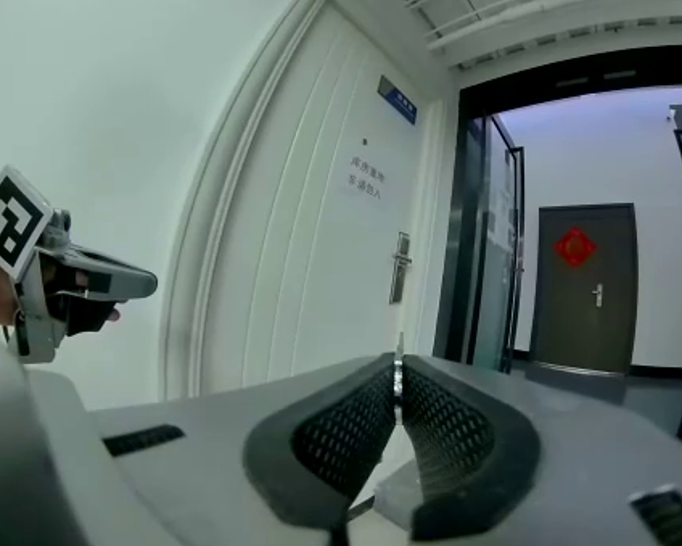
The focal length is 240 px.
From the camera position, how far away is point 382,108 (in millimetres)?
939

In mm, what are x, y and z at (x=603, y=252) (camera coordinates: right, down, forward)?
(3385, -162, 2009)

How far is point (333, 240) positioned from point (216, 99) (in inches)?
22.25

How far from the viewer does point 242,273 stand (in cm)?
68.3

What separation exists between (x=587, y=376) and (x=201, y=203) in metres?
3.997

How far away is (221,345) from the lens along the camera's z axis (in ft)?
2.155

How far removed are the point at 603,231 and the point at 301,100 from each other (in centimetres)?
382.5

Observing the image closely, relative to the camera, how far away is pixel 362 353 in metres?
0.982

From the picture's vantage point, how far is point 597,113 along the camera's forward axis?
1878 millimetres

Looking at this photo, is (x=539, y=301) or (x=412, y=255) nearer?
(x=412, y=255)

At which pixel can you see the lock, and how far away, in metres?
(401, 269), 1.081 metres

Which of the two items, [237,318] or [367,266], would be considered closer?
[237,318]

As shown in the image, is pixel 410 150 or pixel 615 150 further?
pixel 615 150

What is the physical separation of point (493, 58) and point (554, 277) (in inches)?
115.04

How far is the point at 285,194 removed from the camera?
73.9 cm

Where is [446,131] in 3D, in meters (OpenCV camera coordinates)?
(0.613, -0.863, 1.220)

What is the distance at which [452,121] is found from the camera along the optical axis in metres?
1.272

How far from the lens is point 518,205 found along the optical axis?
1.614m
